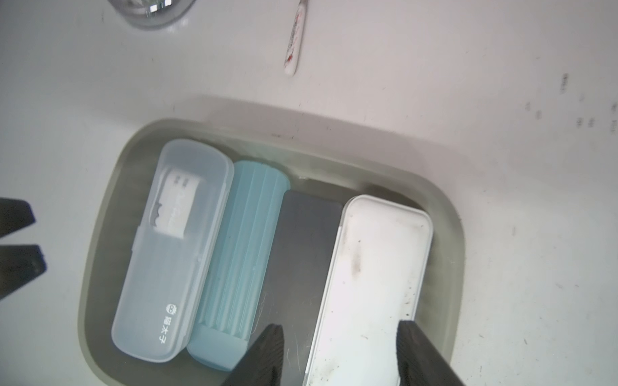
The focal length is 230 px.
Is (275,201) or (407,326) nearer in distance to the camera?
(407,326)

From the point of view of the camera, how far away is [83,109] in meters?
0.336

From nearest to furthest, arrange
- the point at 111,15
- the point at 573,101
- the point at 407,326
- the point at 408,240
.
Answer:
the point at 407,326, the point at 408,240, the point at 573,101, the point at 111,15

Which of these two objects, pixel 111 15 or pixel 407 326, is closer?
pixel 407 326

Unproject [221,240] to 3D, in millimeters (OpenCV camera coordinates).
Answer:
(-95, 50, 252)

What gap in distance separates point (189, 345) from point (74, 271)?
205 mm

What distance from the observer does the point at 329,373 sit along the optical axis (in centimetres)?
19.9

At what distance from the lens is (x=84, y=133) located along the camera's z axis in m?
0.332

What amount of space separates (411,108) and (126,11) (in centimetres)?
38.6

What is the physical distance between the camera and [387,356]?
0.194 m

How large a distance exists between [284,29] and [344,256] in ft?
0.886

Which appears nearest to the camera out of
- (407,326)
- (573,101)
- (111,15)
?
(407,326)

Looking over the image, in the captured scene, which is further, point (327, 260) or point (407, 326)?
point (327, 260)

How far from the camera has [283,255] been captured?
237 millimetres

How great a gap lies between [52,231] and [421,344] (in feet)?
1.520

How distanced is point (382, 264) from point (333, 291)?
0.051 meters

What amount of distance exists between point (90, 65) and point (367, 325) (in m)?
0.478

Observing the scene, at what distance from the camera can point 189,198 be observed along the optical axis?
249 mm

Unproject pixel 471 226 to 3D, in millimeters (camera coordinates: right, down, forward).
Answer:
(175, 33, 232)

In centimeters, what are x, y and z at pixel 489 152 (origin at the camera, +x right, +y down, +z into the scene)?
(19.6, -4.1, 23.6)

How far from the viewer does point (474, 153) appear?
23.8cm

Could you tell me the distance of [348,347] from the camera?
199 millimetres

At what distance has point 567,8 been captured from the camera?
0.770ft
